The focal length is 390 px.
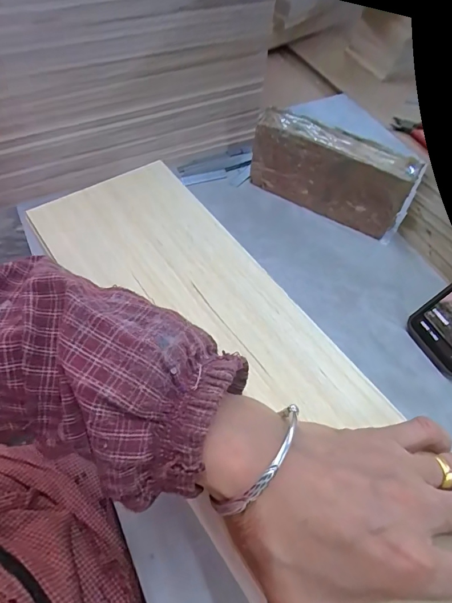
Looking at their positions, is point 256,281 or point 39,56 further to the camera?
point 39,56

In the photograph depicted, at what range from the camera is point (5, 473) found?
419 mm

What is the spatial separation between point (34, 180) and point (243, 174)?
0.287 m

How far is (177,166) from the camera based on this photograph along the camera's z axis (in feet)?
1.950

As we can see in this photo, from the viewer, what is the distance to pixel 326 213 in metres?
0.550

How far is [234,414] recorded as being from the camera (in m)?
0.186

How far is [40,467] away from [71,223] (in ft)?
0.986

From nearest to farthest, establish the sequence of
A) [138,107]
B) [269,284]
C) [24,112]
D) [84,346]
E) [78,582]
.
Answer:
[84,346]
[269,284]
[78,582]
[24,112]
[138,107]

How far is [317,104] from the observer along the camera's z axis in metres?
0.722

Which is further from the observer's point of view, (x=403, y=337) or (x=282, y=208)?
(x=282, y=208)

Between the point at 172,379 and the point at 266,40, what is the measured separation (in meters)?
0.560

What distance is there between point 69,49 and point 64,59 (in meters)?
0.012

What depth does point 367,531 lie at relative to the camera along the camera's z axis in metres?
0.161

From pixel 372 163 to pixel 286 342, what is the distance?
1.030 ft

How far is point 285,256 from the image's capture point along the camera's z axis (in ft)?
1.675

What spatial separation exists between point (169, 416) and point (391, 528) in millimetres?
102

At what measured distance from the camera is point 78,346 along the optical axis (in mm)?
163

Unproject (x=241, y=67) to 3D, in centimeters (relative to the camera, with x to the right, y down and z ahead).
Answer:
(2.2, -33.4, 56.0)

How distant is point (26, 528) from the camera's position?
38.2cm

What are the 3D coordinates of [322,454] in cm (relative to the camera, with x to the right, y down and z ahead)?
(4.4, 7.1, 18.2)

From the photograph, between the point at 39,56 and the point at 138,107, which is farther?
the point at 138,107

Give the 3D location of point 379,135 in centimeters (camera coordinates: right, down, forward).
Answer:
(27.3, -29.4, 69.8)

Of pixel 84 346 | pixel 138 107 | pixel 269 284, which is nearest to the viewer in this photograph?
pixel 84 346
